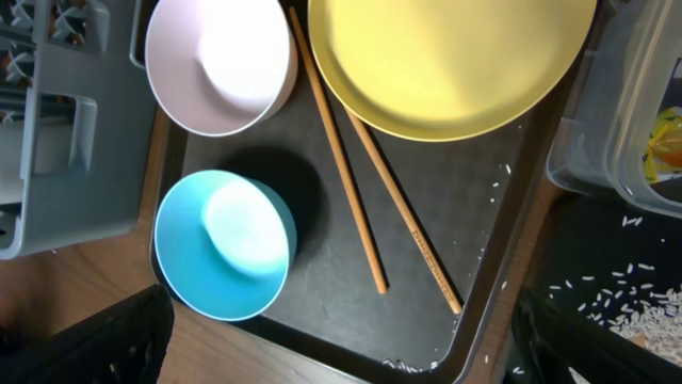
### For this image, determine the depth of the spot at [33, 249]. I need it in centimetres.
about 26.4 centimetres

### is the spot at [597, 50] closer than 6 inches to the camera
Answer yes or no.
no

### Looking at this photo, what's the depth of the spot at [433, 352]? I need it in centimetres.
about 28.1 centimetres

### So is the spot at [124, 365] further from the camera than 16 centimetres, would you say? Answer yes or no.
no

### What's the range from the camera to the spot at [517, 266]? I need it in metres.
about 0.256 metres

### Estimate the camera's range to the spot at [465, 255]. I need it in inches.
about 10.4 inches

